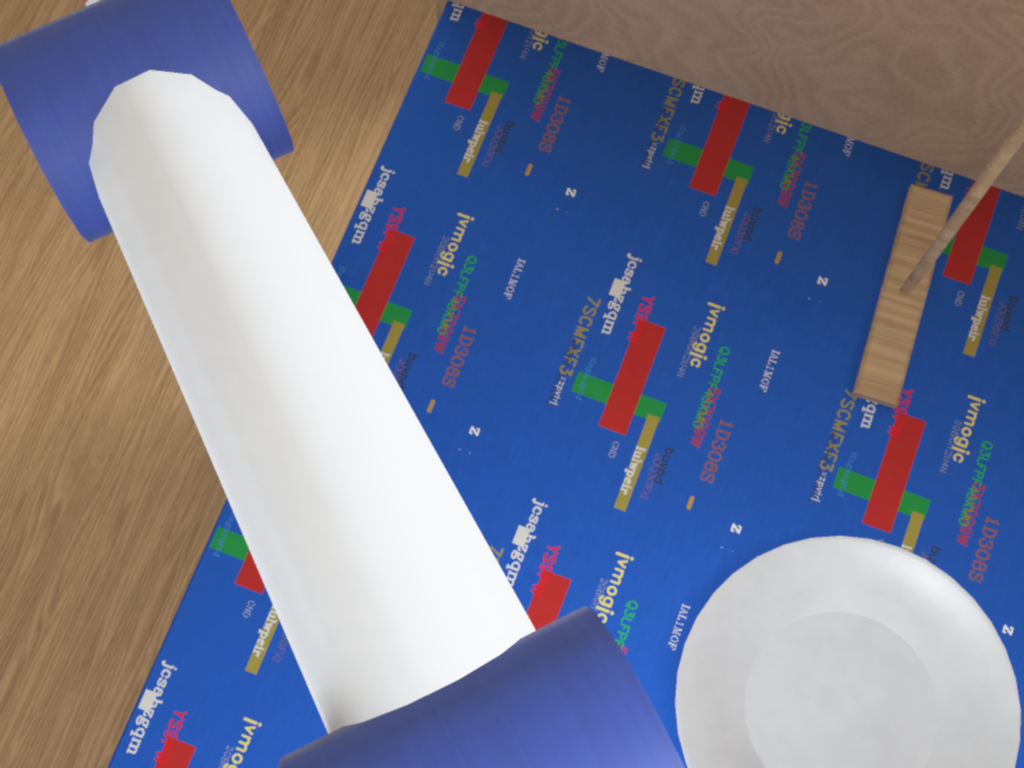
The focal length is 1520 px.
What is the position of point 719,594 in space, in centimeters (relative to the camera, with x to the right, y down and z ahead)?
(13.3, 13.5, 97.8)

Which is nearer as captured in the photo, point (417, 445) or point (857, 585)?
point (417, 445)

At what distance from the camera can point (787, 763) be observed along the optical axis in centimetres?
96.9

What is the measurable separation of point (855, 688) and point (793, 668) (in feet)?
0.14

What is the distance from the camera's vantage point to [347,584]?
48.1 centimetres

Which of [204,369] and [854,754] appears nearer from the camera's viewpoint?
[204,369]

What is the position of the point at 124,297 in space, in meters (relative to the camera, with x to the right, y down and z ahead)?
(-0.516, -0.115, 2.026)

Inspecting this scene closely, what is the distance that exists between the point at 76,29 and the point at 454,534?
0.32 m

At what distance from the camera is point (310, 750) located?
1.484ft

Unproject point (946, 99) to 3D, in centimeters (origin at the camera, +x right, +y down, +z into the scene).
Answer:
(28.5, -18.7, 99.9)

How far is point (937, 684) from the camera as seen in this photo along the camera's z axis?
98.1 centimetres

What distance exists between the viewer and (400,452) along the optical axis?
0.52 metres

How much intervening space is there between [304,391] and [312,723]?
0.50 metres

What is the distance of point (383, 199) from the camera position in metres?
1.08

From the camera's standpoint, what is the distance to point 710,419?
1.04 metres

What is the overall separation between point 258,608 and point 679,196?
0.41 m

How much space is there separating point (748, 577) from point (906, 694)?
126 millimetres

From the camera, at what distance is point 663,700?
98.5 centimetres

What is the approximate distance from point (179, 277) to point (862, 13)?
53.2 cm

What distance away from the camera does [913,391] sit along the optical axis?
1.04m

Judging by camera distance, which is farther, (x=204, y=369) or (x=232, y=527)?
(x=232, y=527)
